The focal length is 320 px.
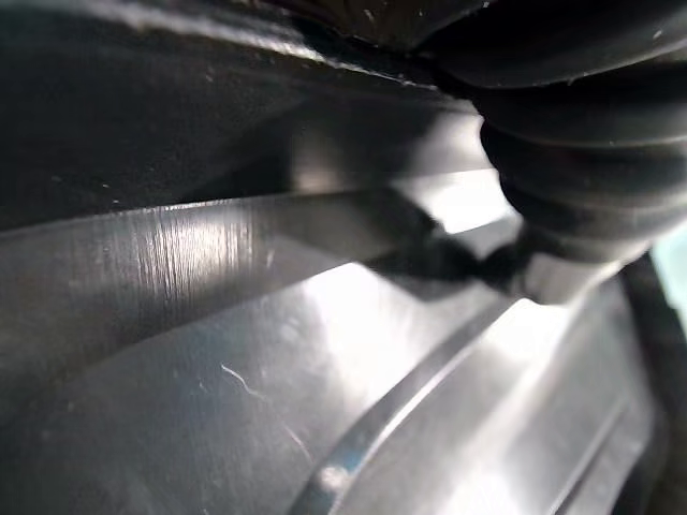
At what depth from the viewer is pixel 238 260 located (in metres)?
0.071

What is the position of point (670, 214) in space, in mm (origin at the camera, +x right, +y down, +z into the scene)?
(59, -10, 60)

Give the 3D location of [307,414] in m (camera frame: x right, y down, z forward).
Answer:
(-0.011, 0.035, 0.076)

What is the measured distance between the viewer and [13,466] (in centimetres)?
5.0

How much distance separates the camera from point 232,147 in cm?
5.9

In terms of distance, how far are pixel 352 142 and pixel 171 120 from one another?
0.035 meters

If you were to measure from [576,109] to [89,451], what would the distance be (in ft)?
0.314

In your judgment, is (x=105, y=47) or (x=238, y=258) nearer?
(x=105, y=47)

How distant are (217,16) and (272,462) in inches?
3.14

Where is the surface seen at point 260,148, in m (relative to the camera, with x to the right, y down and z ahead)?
(-0.018, -0.022, 0.062)

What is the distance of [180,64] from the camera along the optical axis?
43mm

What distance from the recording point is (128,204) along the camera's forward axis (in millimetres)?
61

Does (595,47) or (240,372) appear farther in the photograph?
(240,372)

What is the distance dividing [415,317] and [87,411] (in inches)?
3.00

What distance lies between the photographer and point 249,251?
0.238 feet

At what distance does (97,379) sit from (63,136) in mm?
41

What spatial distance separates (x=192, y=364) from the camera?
66 millimetres

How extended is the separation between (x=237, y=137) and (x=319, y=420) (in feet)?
0.209

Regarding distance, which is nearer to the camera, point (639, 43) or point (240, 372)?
point (639, 43)

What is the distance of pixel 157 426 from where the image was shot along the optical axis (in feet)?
0.203

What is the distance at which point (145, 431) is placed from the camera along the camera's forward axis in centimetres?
6.1
